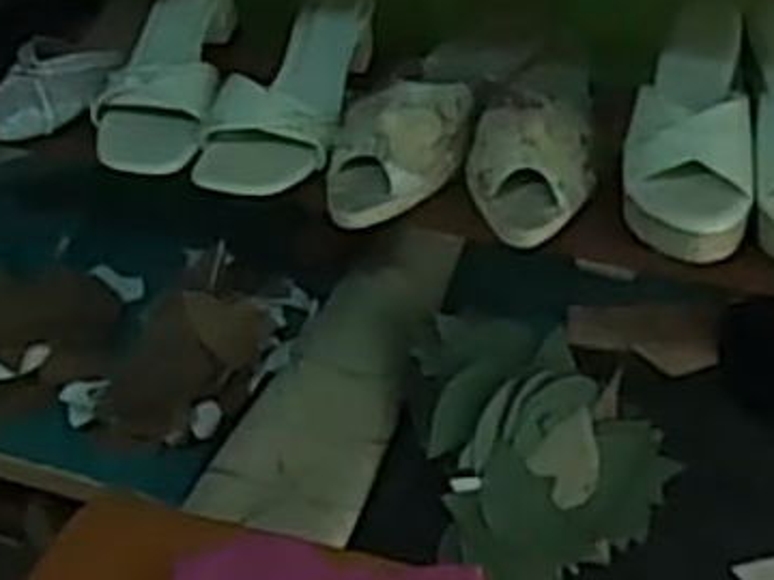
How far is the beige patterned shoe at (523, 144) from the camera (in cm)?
98.3
